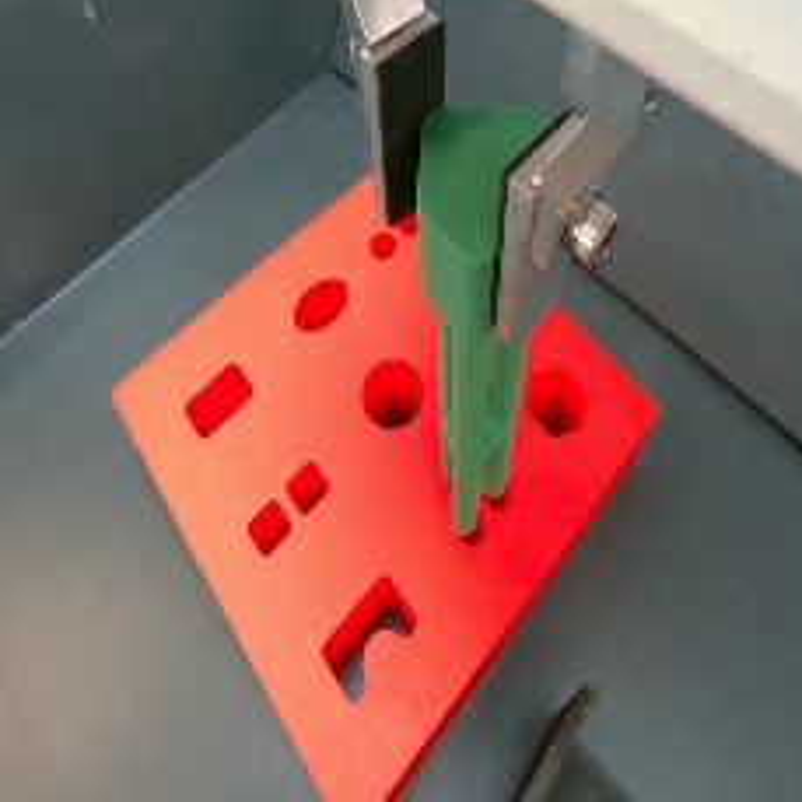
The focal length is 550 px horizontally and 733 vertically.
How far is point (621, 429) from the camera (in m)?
0.309
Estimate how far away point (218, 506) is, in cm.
28.9
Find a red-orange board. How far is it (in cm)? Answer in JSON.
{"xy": [292, 429], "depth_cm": 30.8}
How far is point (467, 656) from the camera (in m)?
0.258
